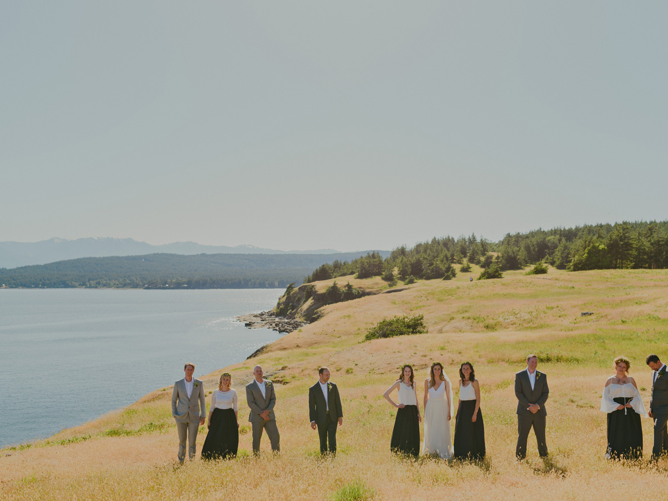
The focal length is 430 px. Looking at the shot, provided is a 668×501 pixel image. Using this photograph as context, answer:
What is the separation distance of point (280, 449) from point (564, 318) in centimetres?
4108

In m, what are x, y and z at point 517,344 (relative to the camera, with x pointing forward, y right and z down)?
(35.59, 15.44, 7.95)

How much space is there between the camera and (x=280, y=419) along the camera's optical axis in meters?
19.8

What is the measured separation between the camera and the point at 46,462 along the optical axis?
1443 centimetres

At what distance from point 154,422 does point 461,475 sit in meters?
22.8

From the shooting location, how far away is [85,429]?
89.8 feet

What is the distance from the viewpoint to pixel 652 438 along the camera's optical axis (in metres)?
12.5

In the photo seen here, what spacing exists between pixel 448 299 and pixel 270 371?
119 feet

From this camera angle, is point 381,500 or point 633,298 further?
point 633,298

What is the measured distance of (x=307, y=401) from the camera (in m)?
24.9

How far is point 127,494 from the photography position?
795 cm

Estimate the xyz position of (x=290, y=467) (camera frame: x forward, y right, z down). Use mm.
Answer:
(9556, -953, 4809)

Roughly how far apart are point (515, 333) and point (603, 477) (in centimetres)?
3512

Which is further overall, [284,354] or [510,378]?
[284,354]

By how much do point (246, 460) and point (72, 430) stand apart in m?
23.9

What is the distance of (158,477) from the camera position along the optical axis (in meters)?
9.12

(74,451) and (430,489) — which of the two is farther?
(74,451)

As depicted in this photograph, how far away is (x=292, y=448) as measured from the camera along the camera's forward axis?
44.4 ft

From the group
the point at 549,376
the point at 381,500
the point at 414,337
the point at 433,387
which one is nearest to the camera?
the point at 381,500

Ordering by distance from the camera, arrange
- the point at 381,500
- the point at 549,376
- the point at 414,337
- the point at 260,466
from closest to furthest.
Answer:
the point at 381,500 → the point at 260,466 → the point at 549,376 → the point at 414,337

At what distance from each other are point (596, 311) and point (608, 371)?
21799mm

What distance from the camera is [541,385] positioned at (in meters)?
11.1

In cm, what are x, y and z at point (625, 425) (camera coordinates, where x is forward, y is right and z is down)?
(1036, 720, 434)
